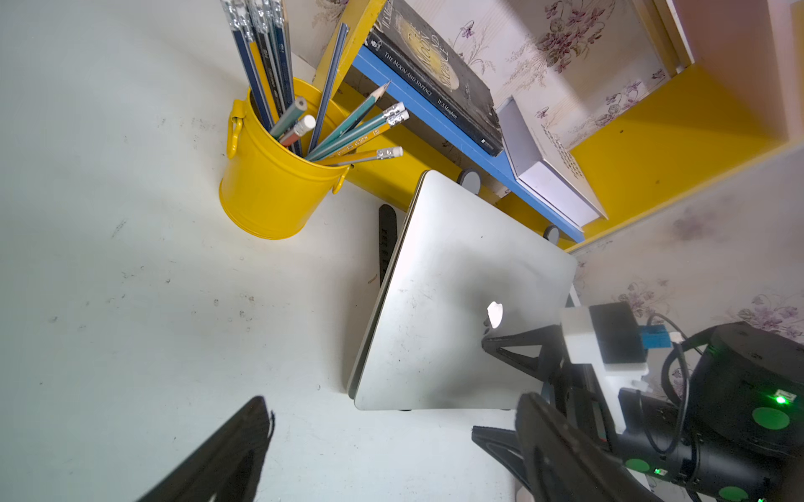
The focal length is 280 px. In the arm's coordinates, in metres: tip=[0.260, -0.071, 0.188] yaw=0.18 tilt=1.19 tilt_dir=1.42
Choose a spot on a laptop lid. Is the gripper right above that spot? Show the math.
Laptop lid: pixel (434, 304)
Where the gripper would land: (245, 432)
Error right in the picture ≈ 0.118 m
Error up in the picture ≈ 0.099 m
Picture right, in the arm's axes = (cos(yaw), sin(yaw)) = (cos(0.18), sin(0.18)) = (0.984, 0.179)
Picture up, in the arm's axes = (-sin(yaw), cos(yaw)) = (-0.179, 0.984)
Move = error right · picture right + error up · picture up = 0.118 · (0.984, 0.179) + 0.099 · (-0.179, 0.984) = (0.098, 0.119) m
Goal = tip + move = (0.260, -0.071) + (0.098, 0.119) = (0.358, 0.048) m
Length of the move = √(0.098² + 0.119²) = 0.154 m
Lined up (within 0.02 m)? 0.154 ≥ 0.02, so no
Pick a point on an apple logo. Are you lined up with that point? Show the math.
Apple logo: pixel (494, 313)
Where the gripper would land: (245, 432)
Error right in the picture ≈ 0.206 m
Error up in the picture ≈ 0.110 m
Picture right, in the arm's axes = (cos(yaw), sin(yaw)) = (cos(0.18), sin(0.18)) = (0.984, 0.179)
Picture up, in the arm's axes = (-sin(yaw), cos(yaw)) = (-0.179, 0.984)
Move = error right · picture right + error up · picture up = 0.206 · (0.984, 0.179) + 0.110 · (-0.179, 0.984) = (0.183, 0.145) m
Goal = tip + move = (0.260, -0.071) + (0.183, 0.145) = (0.443, 0.074) m
Length of the move = √(0.183² + 0.145²) = 0.233 m
Lined up (within 0.02 m)? 0.233 ≥ 0.02, so no
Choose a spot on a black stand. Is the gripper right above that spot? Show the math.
Black stand: pixel (386, 235)
Where the gripper would land: (245, 432)
Error right in the picture ≈ 0.120 m
Error up in the picture ≈ 0.226 m
Picture right, in the arm's axes = (cos(yaw), sin(yaw)) = (cos(0.18), sin(0.18)) = (0.984, 0.179)
Picture up, in the arm's axes = (-sin(yaw), cos(yaw)) = (-0.179, 0.984)
Move = error right · picture right + error up · picture up = 0.120 · (0.984, 0.179) + 0.226 · (-0.179, 0.984) = (0.078, 0.244) m
Goal = tip + move = (0.260, -0.071) + (0.078, 0.244) = (0.338, 0.173) m
Length of the move = √(0.078² + 0.244²) = 0.256 m
Lined up (within 0.02 m)? 0.256 ≥ 0.02, so no
